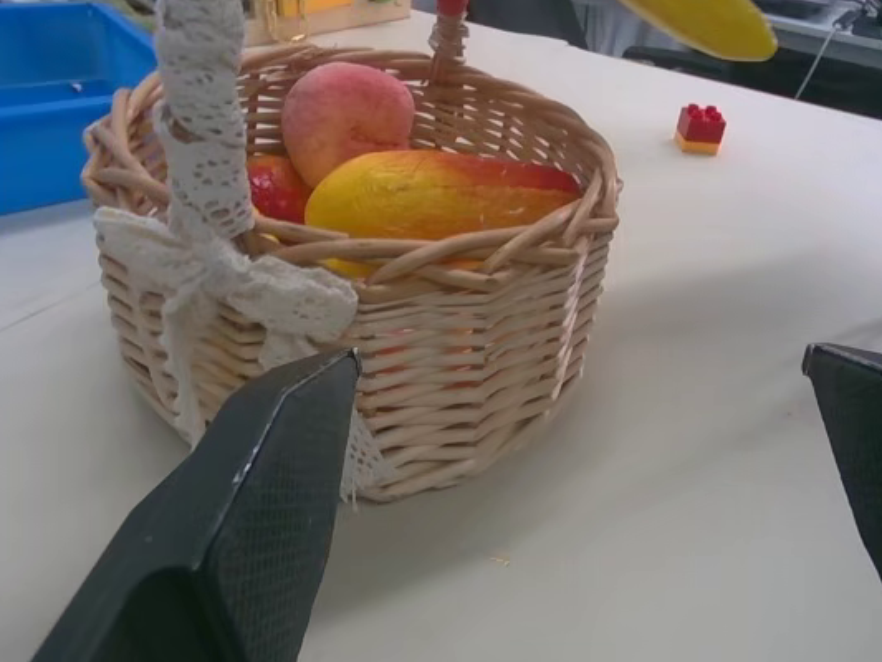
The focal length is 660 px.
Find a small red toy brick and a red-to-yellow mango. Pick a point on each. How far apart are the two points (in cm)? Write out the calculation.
Small red toy brick: pixel (699, 134), depth ~ 55.6 cm
Red-to-yellow mango: pixel (412, 194), depth ~ 24.4 cm
Difference across the image ~ 22.7 cm
Depth difference = 55.6 - 24.4 = 31.2 cm
Total distance = sqrt(difference across the image**2 + depth difference**2) = sqrt(22.7**2 + 31.2**2) = 38.6 cm
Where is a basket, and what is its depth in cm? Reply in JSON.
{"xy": [470, 350], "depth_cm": 19.7}
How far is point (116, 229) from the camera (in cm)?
17.2
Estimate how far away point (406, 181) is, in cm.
24.6
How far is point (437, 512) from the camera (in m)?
0.23
